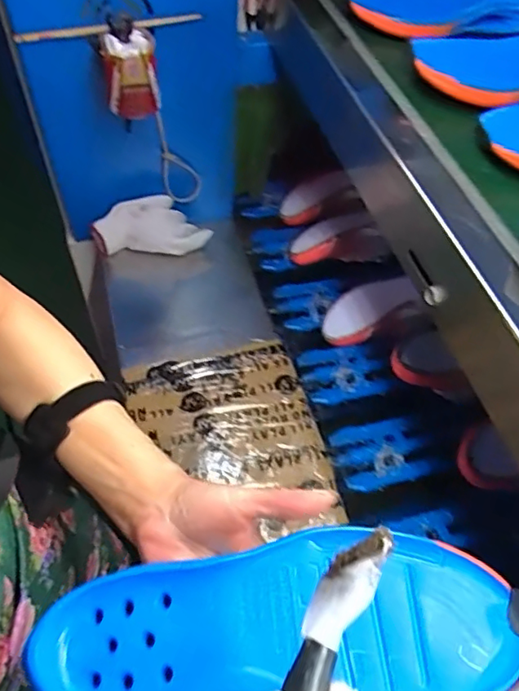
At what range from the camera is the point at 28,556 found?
39.2 centimetres

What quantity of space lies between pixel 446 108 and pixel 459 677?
0.470 m

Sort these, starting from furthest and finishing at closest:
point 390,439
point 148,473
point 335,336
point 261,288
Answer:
point 261,288 → point 335,336 → point 390,439 → point 148,473

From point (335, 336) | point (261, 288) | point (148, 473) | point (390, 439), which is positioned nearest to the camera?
point (148, 473)

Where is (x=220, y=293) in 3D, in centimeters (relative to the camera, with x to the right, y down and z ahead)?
(-7.1, -9.5, 100.5)

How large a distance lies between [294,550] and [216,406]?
433 millimetres

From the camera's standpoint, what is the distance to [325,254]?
0.912 meters

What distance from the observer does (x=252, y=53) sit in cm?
75.0

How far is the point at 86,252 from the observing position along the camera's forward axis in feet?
3.041

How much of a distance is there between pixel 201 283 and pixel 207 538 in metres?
0.696

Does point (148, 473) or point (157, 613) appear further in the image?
point (148, 473)

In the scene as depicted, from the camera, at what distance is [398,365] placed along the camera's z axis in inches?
28.14

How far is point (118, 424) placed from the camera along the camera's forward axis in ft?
1.324

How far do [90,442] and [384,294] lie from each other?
56.1 cm

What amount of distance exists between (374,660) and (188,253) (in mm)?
722

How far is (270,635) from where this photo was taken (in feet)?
0.998

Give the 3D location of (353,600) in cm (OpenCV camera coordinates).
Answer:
(4.0, 10.9, 23.3)

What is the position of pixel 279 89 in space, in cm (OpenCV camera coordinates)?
(3.1, -39.7, 84.6)

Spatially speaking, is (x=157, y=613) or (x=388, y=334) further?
(x=388, y=334)

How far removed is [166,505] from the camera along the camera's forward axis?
1.204ft

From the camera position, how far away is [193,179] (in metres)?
0.884

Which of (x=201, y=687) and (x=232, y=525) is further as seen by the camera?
(x=232, y=525)

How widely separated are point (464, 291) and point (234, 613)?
18.34 inches
